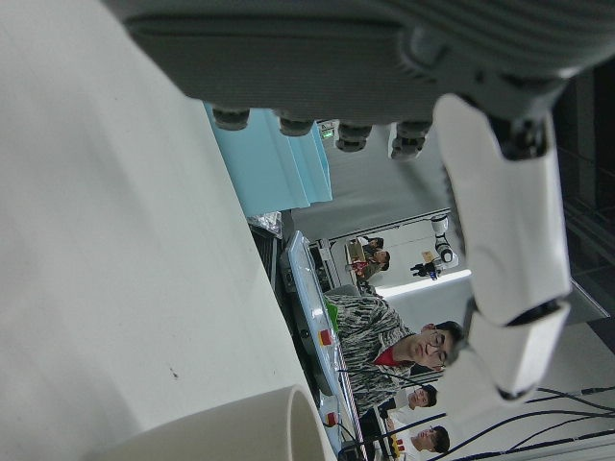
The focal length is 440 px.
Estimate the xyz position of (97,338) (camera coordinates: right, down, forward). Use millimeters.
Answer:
(-117, 61, 246)

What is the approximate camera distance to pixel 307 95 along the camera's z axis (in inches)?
3.64

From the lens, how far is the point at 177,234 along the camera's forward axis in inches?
15.00

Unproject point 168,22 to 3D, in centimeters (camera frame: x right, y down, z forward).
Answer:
(-2.5, -3.7, 7.9)

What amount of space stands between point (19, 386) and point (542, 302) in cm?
20.4

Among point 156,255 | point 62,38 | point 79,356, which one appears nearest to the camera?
point 79,356

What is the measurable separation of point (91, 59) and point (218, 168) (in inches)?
9.44

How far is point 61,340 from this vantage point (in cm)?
21.9

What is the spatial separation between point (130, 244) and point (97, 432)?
0.122 m

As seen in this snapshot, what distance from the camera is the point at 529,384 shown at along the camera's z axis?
122mm

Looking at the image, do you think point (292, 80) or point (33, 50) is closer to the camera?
point (292, 80)

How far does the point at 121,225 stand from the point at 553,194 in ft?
0.908

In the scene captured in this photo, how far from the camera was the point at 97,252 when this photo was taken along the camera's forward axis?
266mm

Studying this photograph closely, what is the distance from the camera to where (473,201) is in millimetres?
88

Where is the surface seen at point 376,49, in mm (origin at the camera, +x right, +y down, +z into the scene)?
(12, -33, 81)

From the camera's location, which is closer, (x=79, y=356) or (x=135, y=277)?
(x=79, y=356)

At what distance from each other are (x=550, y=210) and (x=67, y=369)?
22.5cm

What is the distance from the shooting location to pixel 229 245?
510mm

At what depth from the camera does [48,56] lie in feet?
0.875

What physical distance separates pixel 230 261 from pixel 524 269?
17.03 inches

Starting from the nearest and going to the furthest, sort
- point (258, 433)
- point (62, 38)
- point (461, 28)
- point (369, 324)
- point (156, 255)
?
point (461, 28) < point (258, 433) < point (62, 38) < point (156, 255) < point (369, 324)

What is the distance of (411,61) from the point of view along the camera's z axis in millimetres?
81

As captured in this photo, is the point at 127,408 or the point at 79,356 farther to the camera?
the point at 127,408
